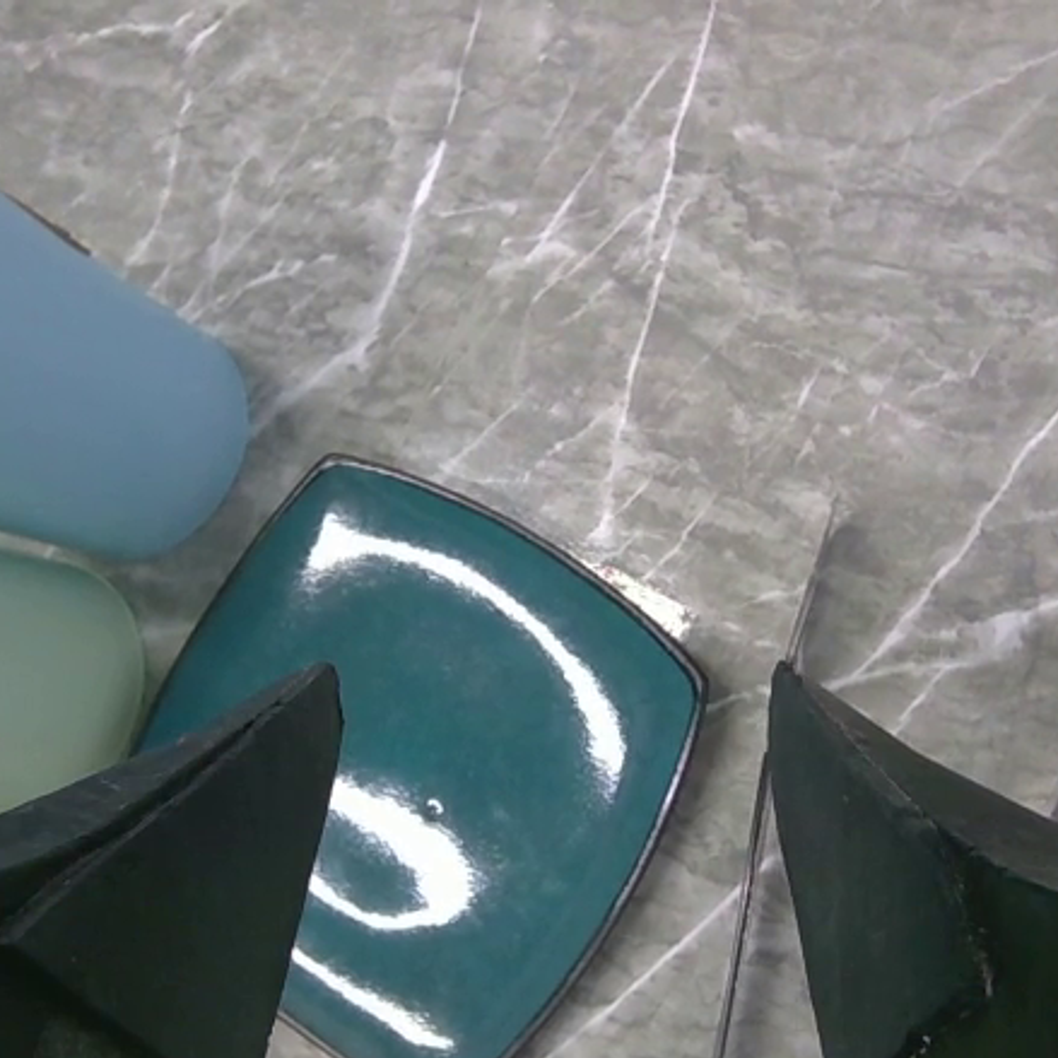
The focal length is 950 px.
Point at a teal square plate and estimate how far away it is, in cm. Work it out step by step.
Pixel: (432, 796)
Edges: (197, 628), (613, 919)
Size in the image = √((613 − 197)² + (919 − 628)²) = 508 px
Real size ≈ 18.6 cm
Depth = focal length × real size ÷ size in the image = 950 × 18.6 ÷ 508 = 34.8 cm
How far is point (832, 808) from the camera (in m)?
0.109
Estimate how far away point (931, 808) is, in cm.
9.0
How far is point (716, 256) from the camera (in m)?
0.358
